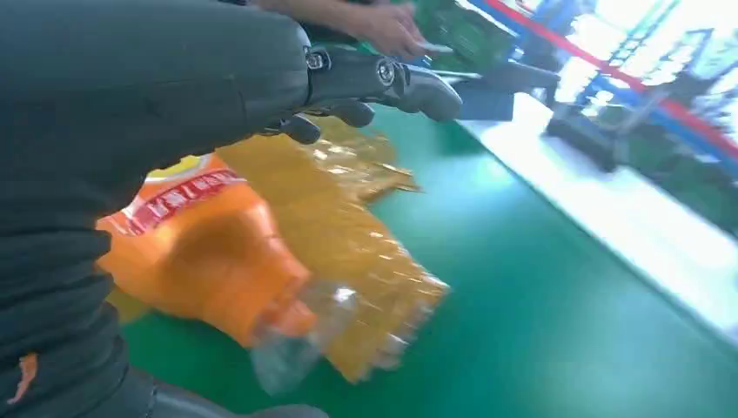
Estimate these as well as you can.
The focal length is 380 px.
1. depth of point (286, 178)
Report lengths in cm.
~31.6 centimeters
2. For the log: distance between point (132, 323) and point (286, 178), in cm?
~15.8 centimeters
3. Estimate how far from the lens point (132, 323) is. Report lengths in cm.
~19.6 centimeters
